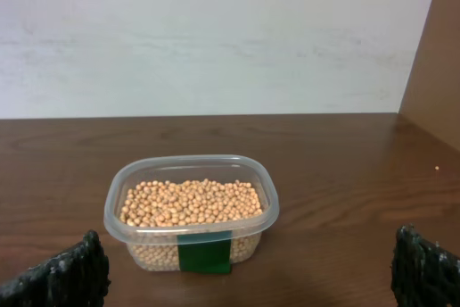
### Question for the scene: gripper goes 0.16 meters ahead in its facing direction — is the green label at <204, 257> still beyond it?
no

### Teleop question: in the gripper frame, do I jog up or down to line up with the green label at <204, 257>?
It's down in the gripper's frame.

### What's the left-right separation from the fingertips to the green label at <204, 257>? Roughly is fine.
Estimate: 0.04 meters left.

